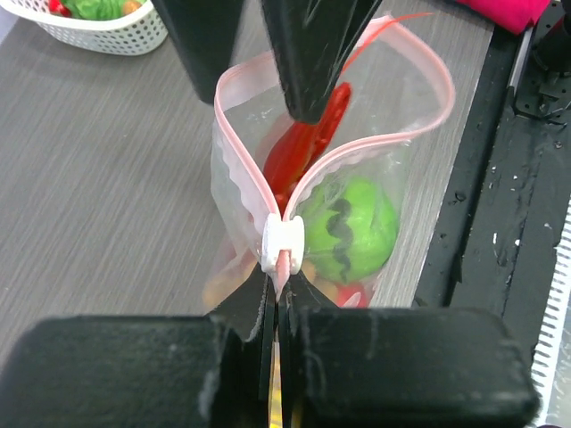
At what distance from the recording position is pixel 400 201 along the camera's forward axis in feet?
1.425

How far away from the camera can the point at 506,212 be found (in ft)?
1.442

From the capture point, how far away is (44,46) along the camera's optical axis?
1.756 feet

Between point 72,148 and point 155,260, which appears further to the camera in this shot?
point 72,148

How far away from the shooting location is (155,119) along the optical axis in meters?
0.496

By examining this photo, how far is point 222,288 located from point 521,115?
45.9 centimetres

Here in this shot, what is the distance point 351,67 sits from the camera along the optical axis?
503mm

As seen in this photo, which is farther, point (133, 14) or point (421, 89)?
point (421, 89)

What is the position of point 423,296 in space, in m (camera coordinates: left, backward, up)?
(-0.167, -0.425, -0.098)

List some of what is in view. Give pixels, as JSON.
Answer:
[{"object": "zip-top bag", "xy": [234, 169]}]

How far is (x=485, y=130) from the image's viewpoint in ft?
1.577

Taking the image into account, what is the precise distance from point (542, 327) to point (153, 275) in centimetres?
46.8

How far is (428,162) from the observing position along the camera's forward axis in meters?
0.463

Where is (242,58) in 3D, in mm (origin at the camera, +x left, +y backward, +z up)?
(65, -518, 234)

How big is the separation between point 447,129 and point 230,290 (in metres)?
0.359

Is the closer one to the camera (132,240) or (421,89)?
(132,240)

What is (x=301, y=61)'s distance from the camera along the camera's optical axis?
12.3 cm
